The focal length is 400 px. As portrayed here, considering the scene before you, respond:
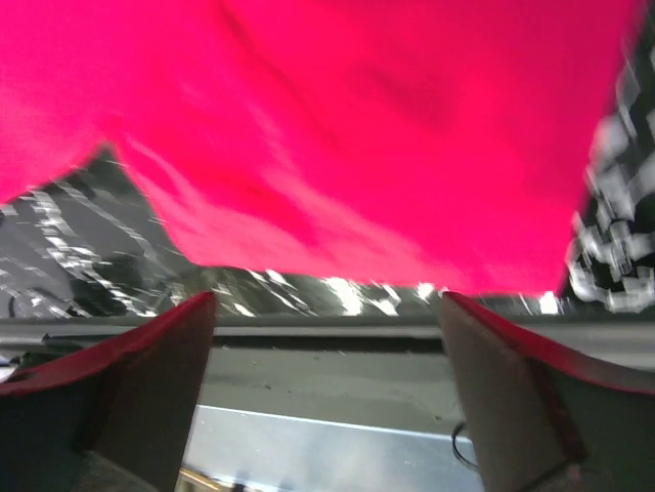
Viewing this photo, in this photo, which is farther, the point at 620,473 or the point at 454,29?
the point at 454,29

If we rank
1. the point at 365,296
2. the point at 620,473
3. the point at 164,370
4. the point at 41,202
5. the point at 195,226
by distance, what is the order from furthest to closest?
1. the point at 41,202
2. the point at 365,296
3. the point at 195,226
4. the point at 164,370
5. the point at 620,473

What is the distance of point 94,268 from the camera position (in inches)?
11.69

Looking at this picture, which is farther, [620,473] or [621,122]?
[621,122]

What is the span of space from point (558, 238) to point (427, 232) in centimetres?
5.2

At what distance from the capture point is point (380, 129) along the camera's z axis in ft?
0.488

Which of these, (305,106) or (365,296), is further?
(365,296)

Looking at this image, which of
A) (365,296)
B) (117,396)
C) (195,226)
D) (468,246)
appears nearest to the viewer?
(117,396)

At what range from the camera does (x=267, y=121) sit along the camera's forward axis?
0.518 ft

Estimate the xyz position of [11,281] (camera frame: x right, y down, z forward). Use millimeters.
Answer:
(-294, 28, 364)

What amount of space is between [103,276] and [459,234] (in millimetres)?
264

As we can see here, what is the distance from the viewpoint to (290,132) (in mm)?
159

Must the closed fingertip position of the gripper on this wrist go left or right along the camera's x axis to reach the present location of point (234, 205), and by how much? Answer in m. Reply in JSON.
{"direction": "left", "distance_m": 0.044}

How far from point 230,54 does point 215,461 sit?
70.6 cm

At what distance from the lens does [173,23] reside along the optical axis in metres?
0.139

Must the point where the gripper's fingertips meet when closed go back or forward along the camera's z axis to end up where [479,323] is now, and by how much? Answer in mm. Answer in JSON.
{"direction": "back", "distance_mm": 37}

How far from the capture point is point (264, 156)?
0.170 m

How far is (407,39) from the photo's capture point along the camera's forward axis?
124 millimetres

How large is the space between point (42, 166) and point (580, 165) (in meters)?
0.261

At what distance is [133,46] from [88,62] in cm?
2.5

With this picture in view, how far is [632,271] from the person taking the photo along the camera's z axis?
16.5 cm

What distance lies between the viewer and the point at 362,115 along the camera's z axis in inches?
5.76

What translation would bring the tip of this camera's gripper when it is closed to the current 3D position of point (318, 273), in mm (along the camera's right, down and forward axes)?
(-5, -7, 69)

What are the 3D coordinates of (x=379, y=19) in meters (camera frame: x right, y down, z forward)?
(0.015, -0.071, 0.122)

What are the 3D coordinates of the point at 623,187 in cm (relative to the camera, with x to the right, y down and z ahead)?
(10.3, -2.2, 14.0)

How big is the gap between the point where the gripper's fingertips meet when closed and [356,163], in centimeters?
5.7

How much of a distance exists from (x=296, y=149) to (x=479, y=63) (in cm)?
7.5
